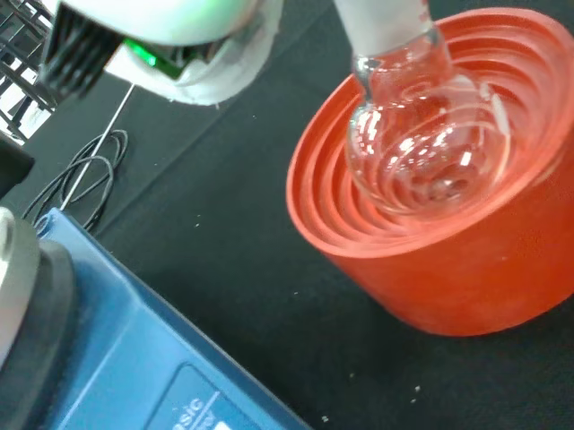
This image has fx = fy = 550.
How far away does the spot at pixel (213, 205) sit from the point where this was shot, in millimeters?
307 mm.
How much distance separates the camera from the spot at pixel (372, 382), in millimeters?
182 mm.
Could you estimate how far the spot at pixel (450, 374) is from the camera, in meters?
0.167 m.
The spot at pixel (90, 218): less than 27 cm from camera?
Nope.
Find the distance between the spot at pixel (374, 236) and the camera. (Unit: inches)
6.3 in.
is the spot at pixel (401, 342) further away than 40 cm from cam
Nope.
